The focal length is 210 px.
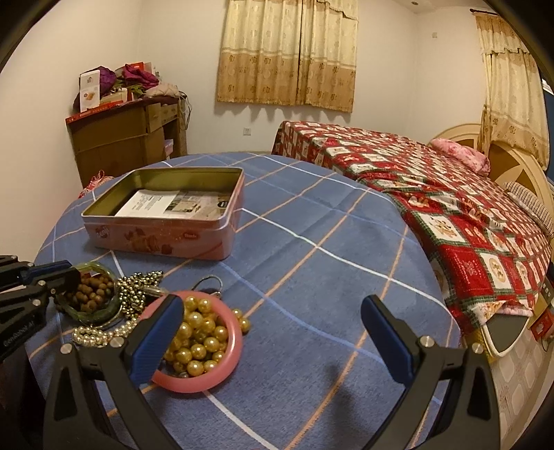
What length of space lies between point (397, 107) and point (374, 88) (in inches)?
17.96

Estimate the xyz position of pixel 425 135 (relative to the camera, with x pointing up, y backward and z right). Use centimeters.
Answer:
(125.7, -189.7, 193.7)

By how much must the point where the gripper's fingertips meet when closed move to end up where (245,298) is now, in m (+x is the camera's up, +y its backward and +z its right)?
(-0.018, -0.049, -0.023)

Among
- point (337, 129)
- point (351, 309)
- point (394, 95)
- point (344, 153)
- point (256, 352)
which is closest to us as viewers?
point (256, 352)

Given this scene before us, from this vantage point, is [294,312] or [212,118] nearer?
[294,312]

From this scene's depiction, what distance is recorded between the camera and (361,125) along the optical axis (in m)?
2.216

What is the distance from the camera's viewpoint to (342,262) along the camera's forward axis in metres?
0.217

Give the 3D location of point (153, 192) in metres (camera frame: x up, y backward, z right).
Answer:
(0.075, -0.324, -0.204)

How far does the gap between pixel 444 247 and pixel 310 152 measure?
734mm

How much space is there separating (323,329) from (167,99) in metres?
1.712

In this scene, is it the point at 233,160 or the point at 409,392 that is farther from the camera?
the point at 233,160

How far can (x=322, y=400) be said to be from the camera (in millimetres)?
102

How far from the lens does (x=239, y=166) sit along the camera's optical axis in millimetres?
429

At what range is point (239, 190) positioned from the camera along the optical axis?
25.6cm

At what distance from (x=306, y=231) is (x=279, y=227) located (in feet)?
0.114

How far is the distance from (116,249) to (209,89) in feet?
7.285

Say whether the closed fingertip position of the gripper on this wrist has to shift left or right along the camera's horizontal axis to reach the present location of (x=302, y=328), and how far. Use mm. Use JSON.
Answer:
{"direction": "right", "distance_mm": 24}

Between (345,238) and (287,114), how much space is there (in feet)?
7.426

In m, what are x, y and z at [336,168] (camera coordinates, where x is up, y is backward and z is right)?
(0.215, -0.631, 0.211)

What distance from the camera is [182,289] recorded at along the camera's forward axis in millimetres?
180

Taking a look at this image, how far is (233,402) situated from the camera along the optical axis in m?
0.101

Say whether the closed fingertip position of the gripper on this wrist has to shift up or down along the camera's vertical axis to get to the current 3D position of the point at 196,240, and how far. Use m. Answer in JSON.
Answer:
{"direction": "up", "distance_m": 0.032}

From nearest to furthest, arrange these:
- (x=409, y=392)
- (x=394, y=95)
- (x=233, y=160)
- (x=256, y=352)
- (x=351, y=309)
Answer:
(x=409, y=392)
(x=256, y=352)
(x=351, y=309)
(x=233, y=160)
(x=394, y=95)

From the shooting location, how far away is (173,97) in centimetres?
127.8

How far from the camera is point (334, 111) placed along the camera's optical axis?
2084 mm

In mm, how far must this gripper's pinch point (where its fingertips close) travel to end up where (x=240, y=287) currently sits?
66
